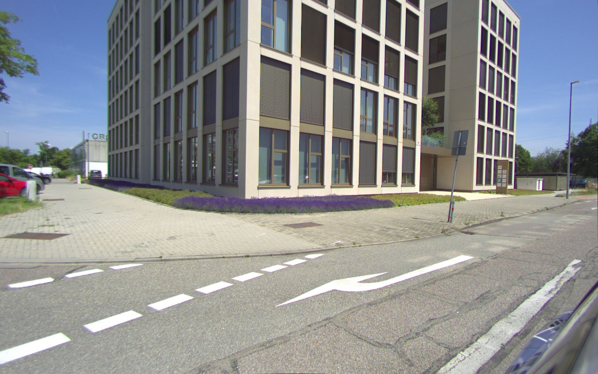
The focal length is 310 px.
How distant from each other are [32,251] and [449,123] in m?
38.4

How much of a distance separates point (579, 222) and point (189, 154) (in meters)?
21.2

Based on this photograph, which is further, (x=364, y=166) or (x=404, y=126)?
(x=404, y=126)

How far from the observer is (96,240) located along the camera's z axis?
7.30 meters

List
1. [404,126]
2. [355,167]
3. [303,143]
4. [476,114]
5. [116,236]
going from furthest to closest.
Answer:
[476,114] > [404,126] > [355,167] > [303,143] > [116,236]

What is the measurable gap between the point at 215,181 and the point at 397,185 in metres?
14.0

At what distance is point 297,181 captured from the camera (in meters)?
17.5

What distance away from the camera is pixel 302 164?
18508 millimetres

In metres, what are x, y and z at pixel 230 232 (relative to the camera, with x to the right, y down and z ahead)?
(-1.80, 1.32, 8.64)

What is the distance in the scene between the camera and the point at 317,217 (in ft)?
38.2

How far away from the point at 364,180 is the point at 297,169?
6300 mm

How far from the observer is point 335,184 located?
19.8m

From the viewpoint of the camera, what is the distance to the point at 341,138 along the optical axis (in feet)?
65.9

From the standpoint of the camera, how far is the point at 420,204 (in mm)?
17970

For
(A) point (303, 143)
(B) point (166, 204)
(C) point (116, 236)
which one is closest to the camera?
(C) point (116, 236)

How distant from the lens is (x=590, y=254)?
6.65 meters

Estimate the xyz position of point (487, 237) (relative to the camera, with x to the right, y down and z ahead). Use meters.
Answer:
(5.76, 1.54, 9.23)

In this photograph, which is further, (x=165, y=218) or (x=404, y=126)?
(x=404, y=126)

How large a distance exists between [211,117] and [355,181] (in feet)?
33.2

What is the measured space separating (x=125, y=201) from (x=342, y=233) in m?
11.9

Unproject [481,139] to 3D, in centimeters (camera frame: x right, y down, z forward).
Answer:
(2100, -475, 3484)

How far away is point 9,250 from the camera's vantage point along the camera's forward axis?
20.7 feet

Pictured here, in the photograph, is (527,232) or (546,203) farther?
(546,203)
